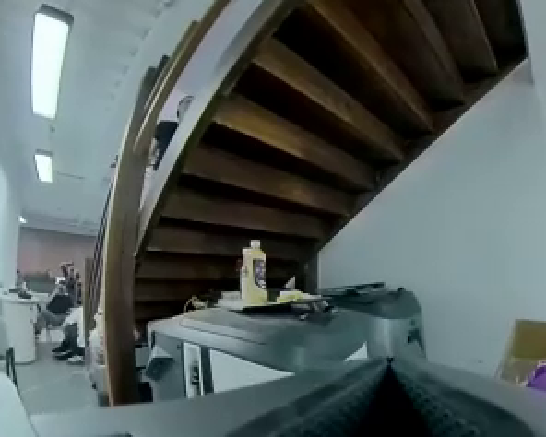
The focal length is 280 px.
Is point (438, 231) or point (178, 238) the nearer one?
point (438, 231)

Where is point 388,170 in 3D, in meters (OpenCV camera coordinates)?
(0.767, -0.343, 1.796)

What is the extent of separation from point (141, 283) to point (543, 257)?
2.471 m

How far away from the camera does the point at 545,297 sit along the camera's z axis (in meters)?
0.984

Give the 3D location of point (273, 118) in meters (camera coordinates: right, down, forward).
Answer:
(-0.013, -0.469, 1.346)

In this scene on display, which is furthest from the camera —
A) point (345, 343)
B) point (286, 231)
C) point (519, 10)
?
point (286, 231)

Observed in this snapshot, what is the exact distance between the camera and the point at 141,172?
167.6cm

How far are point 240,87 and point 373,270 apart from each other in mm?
1379

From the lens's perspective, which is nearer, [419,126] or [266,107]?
[266,107]

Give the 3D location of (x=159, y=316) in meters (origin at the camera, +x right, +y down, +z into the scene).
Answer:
(-0.826, 0.660, 2.029)

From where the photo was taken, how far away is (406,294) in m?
1.289

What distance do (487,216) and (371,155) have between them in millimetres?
841

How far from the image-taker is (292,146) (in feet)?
4.631

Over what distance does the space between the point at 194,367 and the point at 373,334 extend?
79.3cm

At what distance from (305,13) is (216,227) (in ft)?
4.240

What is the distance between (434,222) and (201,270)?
1.577 metres

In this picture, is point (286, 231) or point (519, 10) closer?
point (519, 10)

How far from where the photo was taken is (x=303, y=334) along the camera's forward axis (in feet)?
2.361

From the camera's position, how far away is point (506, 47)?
1163 mm

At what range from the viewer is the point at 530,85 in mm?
1132

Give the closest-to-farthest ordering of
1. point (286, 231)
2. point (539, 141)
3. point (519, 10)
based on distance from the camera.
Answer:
1. point (519, 10)
2. point (539, 141)
3. point (286, 231)

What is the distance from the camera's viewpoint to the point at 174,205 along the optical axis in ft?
4.963

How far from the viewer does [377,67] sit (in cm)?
111.5
